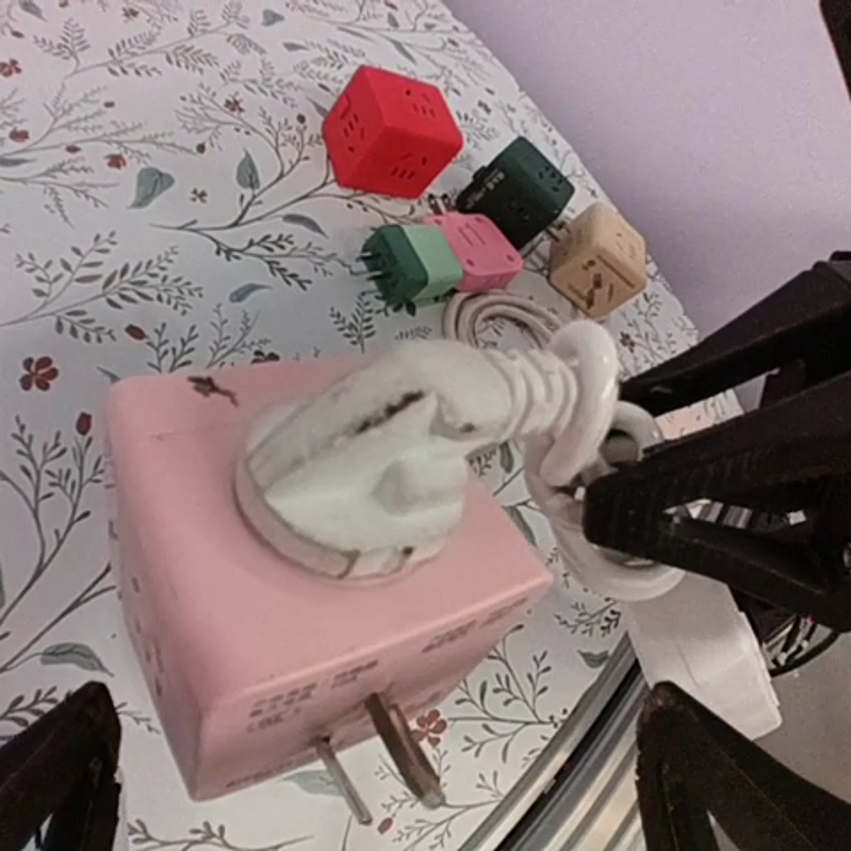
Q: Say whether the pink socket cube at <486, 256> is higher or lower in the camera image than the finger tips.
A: In the camera image, the pink socket cube at <486, 256> appears higher than the finger tips.
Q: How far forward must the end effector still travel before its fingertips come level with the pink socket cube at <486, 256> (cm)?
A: Estimated 30.9 cm.
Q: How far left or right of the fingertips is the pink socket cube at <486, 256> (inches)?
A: Close to 2.6 in right.
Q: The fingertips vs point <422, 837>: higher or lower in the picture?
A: The fingertips are higher in the picture.
